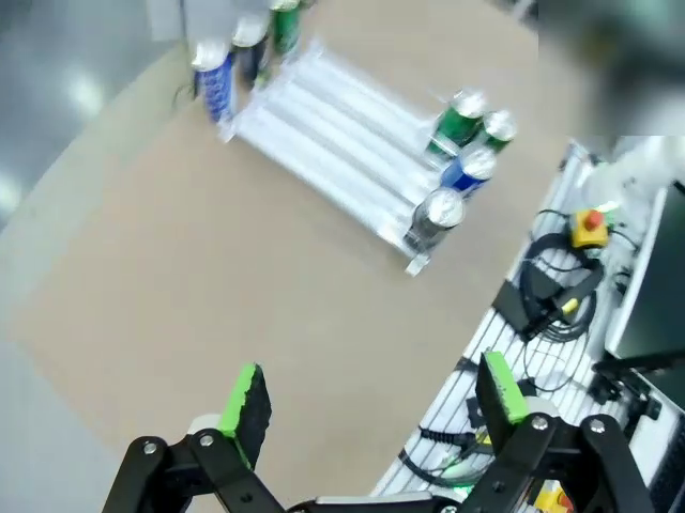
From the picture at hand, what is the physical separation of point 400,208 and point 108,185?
1.575 feet

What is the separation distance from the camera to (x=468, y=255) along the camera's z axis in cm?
58.6

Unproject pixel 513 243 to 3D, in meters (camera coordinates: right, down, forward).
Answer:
(0.272, -0.052, 0.602)

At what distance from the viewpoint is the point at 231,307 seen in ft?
1.727

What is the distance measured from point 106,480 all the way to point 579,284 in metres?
0.930

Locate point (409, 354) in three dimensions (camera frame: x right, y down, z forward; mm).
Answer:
(86, 115, 542)

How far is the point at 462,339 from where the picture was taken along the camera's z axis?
1.824 feet

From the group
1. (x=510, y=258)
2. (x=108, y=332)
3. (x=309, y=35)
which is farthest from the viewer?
(x=309, y=35)

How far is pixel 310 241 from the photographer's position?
1.842 feet

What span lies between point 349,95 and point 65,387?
0.669 meters

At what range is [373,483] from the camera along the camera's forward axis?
1.617 ft

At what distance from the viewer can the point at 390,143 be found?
0.608m

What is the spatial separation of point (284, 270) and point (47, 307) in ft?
1.309

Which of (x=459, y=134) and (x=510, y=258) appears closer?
(x=459, y=134)

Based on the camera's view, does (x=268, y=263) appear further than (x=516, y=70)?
No

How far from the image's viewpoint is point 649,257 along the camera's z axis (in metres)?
0.745

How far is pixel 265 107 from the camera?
23.51 inches

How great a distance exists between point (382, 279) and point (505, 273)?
0.673 feet

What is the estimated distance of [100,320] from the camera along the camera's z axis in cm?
49.5

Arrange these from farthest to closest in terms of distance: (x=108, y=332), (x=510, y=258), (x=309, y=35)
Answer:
(x=309, y=35) → (x=510, y=258) → (x=108, y=332)

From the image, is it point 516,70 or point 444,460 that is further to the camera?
point 516,70

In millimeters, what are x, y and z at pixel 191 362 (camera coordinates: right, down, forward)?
(-222, 124, 501)

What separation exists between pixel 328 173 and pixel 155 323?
34.2 cm
